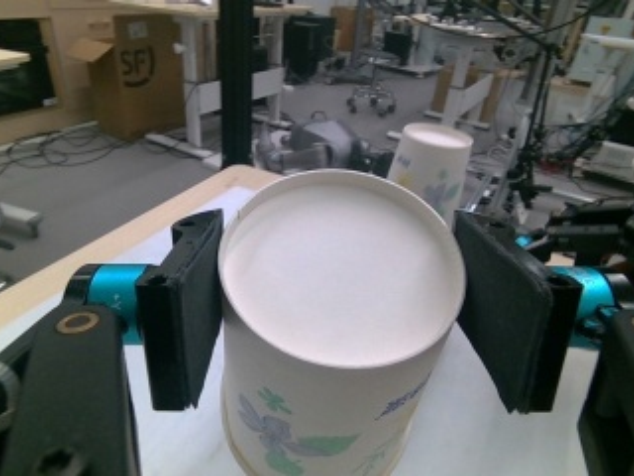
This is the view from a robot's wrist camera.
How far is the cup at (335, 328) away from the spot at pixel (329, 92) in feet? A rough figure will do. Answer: 13 feet
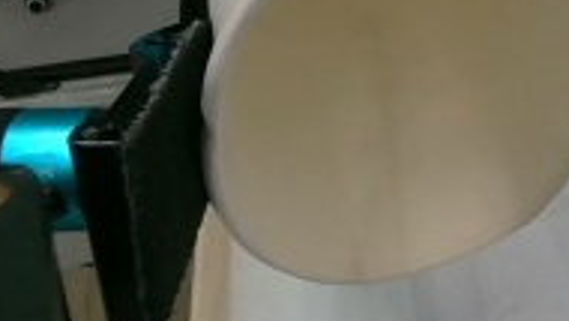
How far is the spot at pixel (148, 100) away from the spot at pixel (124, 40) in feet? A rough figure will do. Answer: 6 feet
